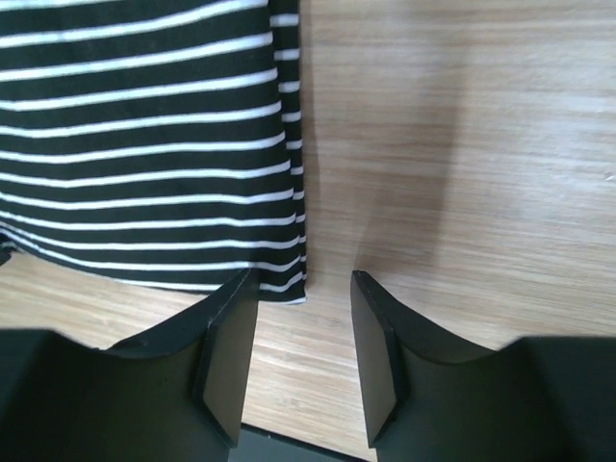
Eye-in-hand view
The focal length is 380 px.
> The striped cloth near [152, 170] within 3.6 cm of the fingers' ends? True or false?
false
